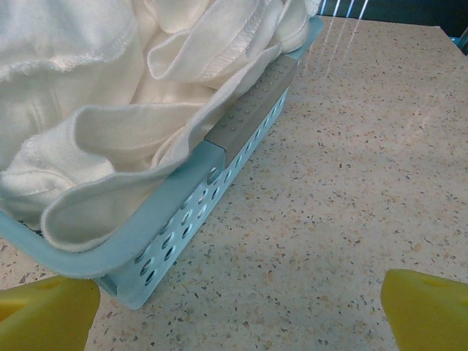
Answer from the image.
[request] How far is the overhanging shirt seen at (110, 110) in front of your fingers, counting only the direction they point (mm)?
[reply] 37 mm
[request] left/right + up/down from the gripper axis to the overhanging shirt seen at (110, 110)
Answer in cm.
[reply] left: 4.7 cm, up: 4.8 cm
